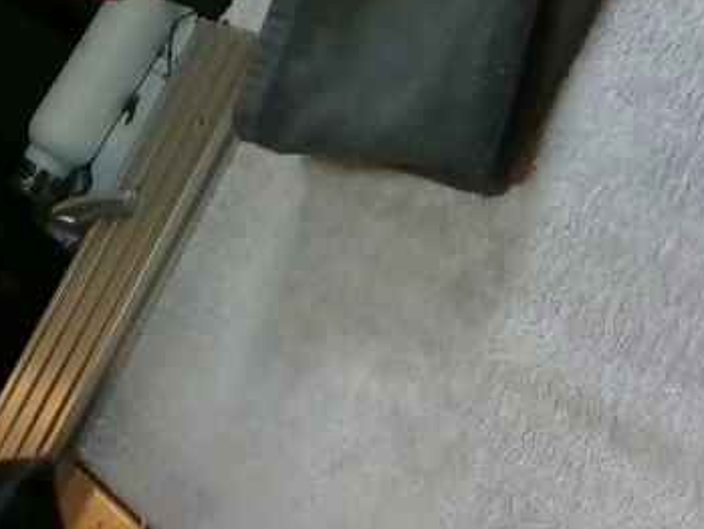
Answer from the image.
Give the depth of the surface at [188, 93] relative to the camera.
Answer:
About 72.4 centimetres.
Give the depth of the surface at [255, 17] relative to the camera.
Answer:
About 73.0 centimetres.
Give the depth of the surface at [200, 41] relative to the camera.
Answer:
About 73.7 centimetres.
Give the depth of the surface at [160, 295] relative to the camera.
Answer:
About 68.9 centimetres.
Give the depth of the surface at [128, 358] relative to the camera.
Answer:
About 69.0 centimetres.
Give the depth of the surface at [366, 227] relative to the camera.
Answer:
About 59.4 centimetres.
